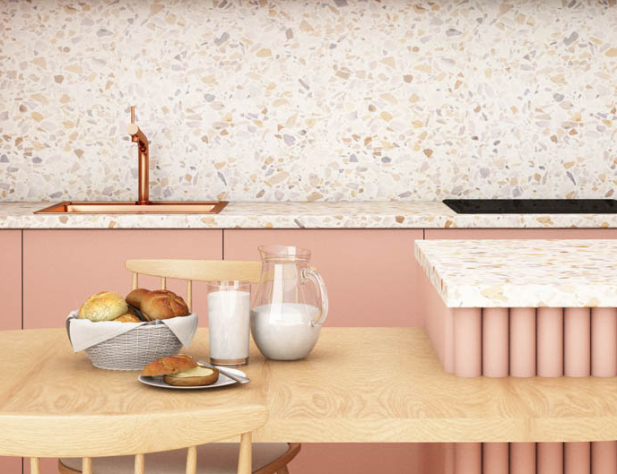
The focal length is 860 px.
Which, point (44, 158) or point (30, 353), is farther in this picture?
point (44, 158)

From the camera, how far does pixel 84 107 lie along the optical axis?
3449 millimetres

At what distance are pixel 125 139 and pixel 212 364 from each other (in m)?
2.21

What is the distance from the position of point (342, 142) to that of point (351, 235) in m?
0.75

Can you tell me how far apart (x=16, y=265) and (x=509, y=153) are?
1.93 metres

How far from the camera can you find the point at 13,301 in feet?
9.32

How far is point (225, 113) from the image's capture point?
346cm

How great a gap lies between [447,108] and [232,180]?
912 mm

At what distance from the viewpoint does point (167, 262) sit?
7.23 ft

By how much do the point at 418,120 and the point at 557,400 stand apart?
2.34 m

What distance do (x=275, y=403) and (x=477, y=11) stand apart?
261 cm

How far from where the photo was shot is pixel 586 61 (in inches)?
135

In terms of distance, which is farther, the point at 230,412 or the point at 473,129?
the point at 473,129

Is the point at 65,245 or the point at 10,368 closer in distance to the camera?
the point at 10,368

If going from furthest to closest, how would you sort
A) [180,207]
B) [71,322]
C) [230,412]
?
[180,207] > [71,322] > [230,412]

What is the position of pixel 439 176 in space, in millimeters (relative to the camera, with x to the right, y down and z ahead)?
(533, -247, 3482)

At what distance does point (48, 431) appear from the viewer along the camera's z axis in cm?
91

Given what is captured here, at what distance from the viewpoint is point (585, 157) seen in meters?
3.47

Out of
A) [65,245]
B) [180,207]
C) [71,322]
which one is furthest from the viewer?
[180,207]

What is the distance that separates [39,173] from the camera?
347cm

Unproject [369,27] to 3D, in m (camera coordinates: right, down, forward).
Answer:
(0.25, -0.84, 3.44)

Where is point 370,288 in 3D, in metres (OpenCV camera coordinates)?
(0.21, 0.17, 2.84)

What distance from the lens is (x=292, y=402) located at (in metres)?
1.21
